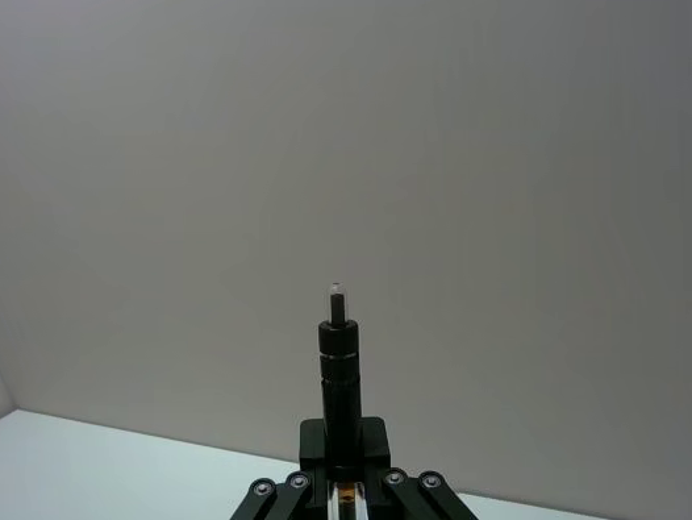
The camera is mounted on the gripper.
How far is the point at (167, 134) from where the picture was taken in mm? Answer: 463
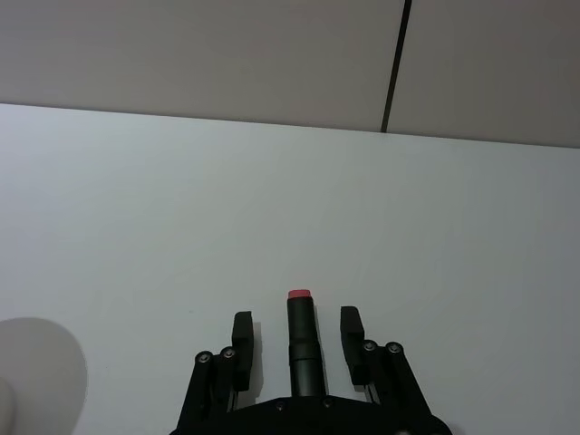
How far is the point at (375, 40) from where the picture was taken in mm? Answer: 248
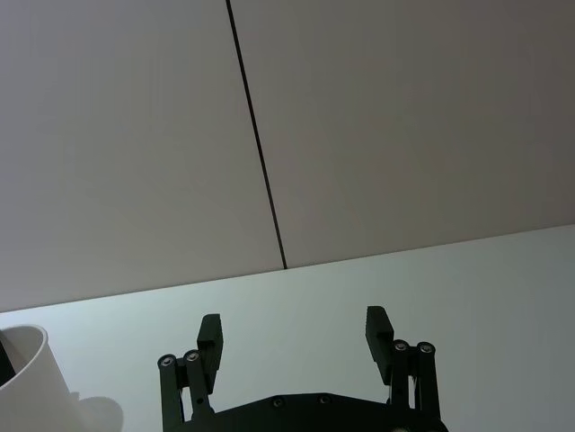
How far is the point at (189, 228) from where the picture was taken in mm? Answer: 482
